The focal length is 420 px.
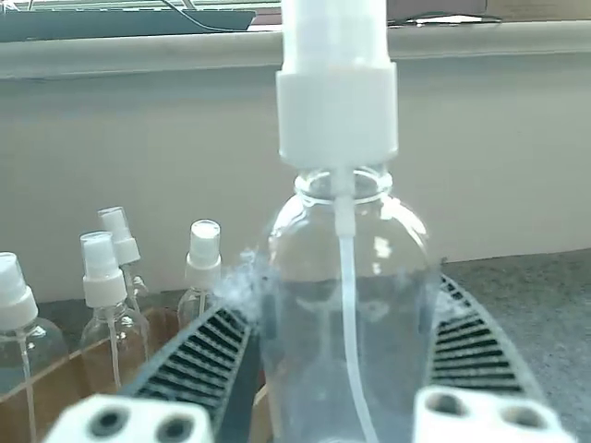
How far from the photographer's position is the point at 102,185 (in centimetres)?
43.9

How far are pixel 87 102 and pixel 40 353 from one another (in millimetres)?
257

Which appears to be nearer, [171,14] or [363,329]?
[363,329]

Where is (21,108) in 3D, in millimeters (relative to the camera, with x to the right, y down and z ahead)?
(-266, -109, 407)

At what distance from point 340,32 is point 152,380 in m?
0.08

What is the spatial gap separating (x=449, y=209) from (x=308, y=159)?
0.43 m

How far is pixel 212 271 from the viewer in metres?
0.27

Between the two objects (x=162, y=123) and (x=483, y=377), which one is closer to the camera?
(x=483, y=377)

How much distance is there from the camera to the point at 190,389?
8.8 cm

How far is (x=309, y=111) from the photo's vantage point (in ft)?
0.29

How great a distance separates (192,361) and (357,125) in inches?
2.50

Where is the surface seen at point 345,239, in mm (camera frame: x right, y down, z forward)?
(12, 4, 96)

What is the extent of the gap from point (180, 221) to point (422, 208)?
0.898ft

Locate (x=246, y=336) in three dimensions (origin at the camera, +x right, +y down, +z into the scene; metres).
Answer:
(-0.012, 0.029, 0.104)

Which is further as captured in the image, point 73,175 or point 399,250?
point 73,175

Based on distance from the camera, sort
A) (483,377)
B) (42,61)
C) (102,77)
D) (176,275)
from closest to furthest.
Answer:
(483,377)
(42,61)
(102,77)
(176,275)

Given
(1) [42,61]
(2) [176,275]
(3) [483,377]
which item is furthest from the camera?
(2) [176,275]

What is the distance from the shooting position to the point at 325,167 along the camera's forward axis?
93mm

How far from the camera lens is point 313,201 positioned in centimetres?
9.8

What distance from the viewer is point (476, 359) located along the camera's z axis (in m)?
0.09

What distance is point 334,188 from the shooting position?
9.5 centimetres

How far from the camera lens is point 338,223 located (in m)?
0.10

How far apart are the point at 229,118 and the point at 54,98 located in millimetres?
168
